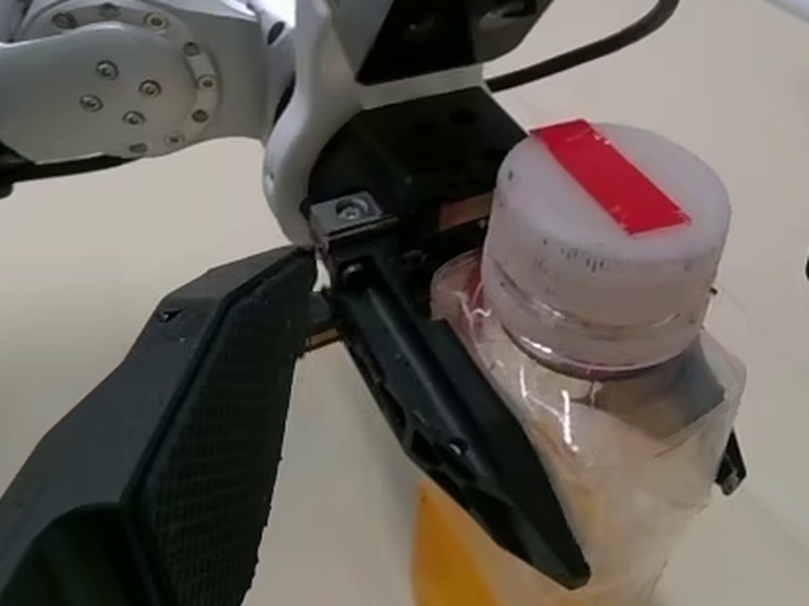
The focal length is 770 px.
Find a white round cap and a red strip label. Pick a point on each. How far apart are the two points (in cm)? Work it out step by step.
White round cap: at (598, 296), depth ≈ 11.1 cm
Red strip label: at (641, 208), depth ≈ 11.6 cm
Difference in the image plane ≈ 1.5 cm
Depth difference = 11.6 - 11.1 = 0.5 cm
Total distance = √(difference in the image plane² + depth difference²) = √(1.5² + 0.5²) = 1.6 cm
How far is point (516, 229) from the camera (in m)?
0.116
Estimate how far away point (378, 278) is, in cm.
15.2
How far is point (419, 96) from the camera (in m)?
0.177
